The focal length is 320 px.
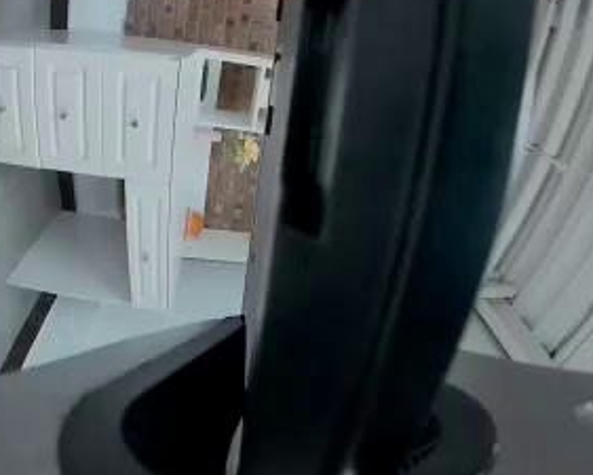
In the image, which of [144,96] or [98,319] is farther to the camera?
[98,319]

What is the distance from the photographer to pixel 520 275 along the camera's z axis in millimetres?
2047

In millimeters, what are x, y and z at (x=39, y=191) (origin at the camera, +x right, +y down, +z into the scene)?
(-1230, -170, 1254)

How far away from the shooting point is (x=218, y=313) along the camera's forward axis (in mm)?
1434

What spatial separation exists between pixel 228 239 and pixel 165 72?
1.152 meters

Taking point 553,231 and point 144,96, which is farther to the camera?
point 553,231

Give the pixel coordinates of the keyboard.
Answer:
(395, 53)

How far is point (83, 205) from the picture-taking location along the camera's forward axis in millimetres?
1546

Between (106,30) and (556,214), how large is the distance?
274.8 centimetres

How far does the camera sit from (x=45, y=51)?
62.5 centimetres

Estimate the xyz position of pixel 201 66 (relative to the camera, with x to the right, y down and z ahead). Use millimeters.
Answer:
(-360, -637, 1049)

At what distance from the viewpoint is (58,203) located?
1483 millimetres

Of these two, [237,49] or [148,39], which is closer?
[148,39]

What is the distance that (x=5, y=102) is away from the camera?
2.215 feet

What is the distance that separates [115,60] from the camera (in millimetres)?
686

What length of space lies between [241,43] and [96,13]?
687 mm

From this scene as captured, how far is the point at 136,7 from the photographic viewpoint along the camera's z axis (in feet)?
3.468

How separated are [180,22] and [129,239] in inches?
38.26
